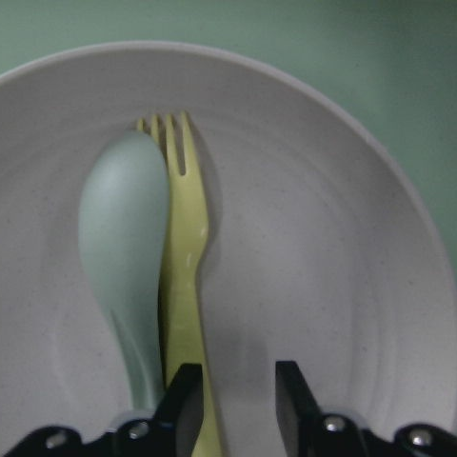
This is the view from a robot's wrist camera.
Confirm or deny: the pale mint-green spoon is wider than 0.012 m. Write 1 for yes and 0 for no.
1
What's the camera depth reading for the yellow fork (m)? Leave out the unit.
0.160
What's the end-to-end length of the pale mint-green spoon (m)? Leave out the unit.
0.082
